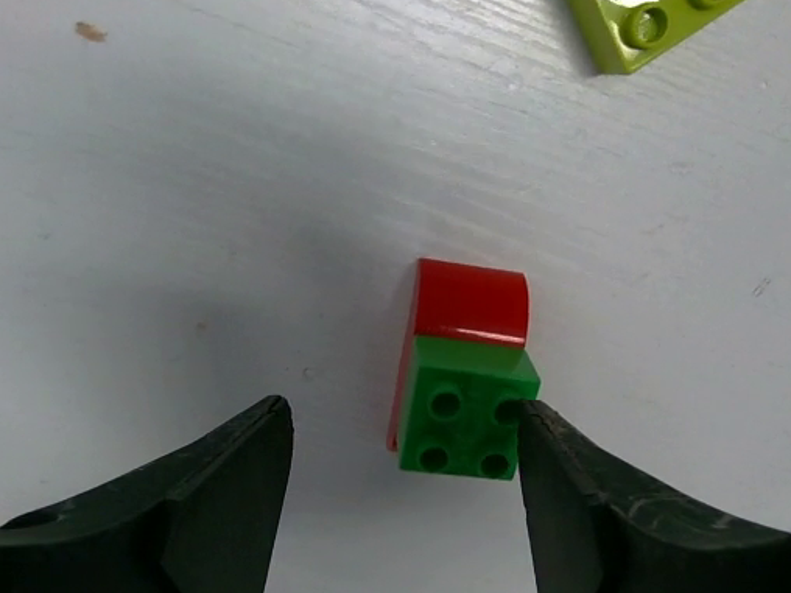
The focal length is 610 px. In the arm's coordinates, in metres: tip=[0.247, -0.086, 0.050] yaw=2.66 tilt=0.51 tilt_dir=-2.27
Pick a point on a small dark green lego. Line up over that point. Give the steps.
Small dark green lego: pixel (464, 388)
Going straight down, the gripper lands at: (399, 391)
Offset right in the image ~ 0.016 m
Offset up in the image ~ 0.005 m
Image right, in the arm's axes = (cos(yaw), sin(yaw)) = (cos(2.66), sin(2.66)) = (-0.886, 0.463)
Image up, in the arm's axes = (-sin(yaw), cos(yaw)) = (-0.463, -0.886)
Move = offset right * image right + offset up * image up = 0.016 * (-0.886, 0.463) + 0.005 * (-0.463, -0.886) = (-0.016, 0.003) m
Target = tip + move = (0.247, -0.086) + (-0.016, 0.003) = (0.231, -0.083) m
Distance to move = sqrt((-0.016)**2 + 0.003**2) = 0.016 m
Lined up to begin with (within 0.02 m)? 0.016 < 0.02, so yes
